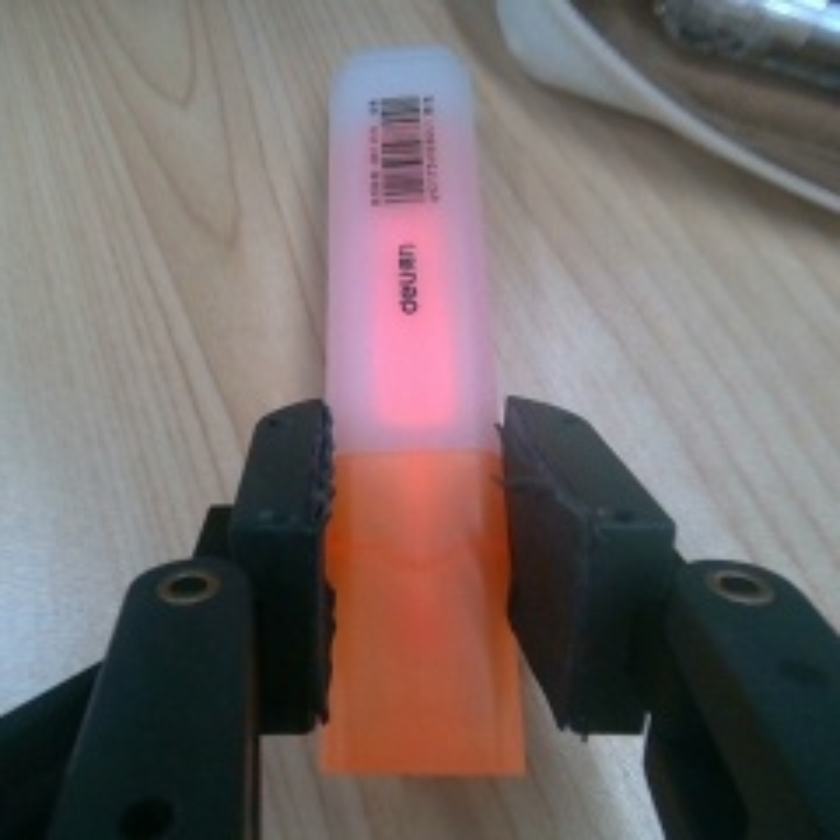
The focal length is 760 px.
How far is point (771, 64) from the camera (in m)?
0.138
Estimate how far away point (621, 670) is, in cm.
7.0
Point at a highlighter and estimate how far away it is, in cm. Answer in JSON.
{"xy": [425, 687], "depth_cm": 7.6}
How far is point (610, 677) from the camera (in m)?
0.071
